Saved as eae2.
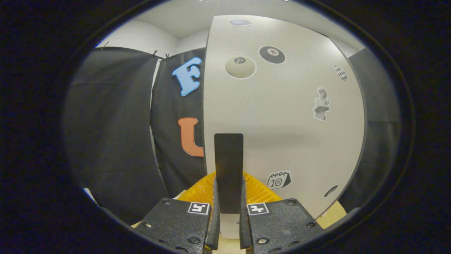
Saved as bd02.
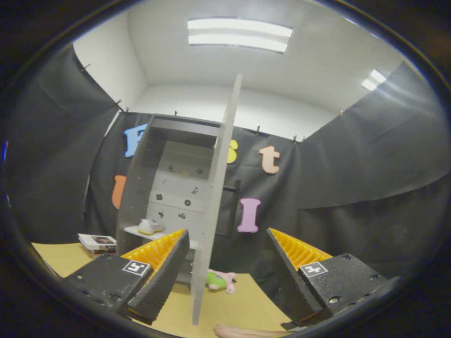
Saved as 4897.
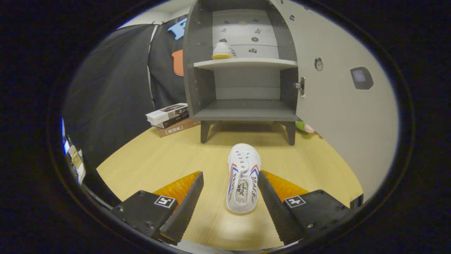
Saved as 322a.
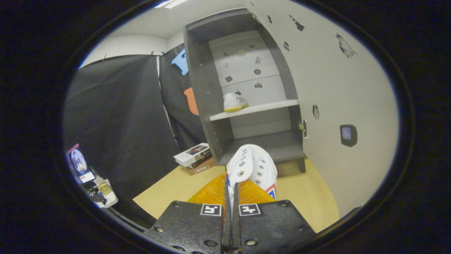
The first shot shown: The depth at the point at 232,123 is 15.9 cm.
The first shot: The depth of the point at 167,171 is 97.0 cm.
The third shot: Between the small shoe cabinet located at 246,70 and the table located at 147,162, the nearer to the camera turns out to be the table.
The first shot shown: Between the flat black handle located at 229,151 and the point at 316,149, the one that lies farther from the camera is the point at 316,149.
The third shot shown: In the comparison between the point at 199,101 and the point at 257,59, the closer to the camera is the point at 257,59.
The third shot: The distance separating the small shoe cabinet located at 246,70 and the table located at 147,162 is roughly 58.1 cm.
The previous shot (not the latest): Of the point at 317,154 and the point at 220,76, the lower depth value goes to the point at 317,154.
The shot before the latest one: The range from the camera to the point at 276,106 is 39.3 cm.
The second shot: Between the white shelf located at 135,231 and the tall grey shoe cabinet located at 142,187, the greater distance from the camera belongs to the tall grey shoe cabinet.
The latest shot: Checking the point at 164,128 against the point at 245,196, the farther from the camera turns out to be the point at 164,128.
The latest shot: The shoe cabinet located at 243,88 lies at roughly 55.9 cm from the camera.
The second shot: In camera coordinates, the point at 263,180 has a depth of 131.5 cm.
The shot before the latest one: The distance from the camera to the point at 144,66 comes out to 66.4 cm.
